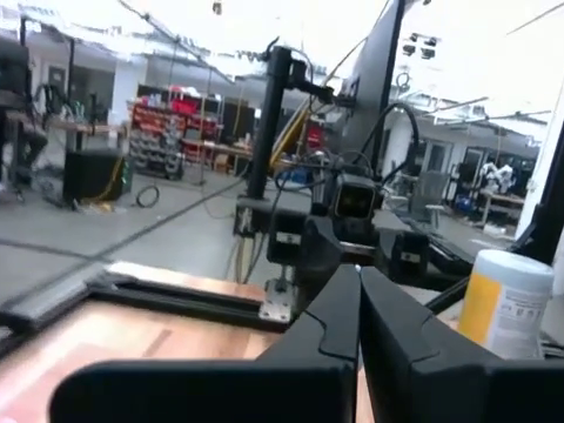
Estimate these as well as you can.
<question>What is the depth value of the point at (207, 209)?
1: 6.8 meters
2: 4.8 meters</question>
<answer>2</answer>
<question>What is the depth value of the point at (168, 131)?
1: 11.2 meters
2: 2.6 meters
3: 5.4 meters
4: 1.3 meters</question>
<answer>3</answer>
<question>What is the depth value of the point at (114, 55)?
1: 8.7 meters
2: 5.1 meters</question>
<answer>2</answer>
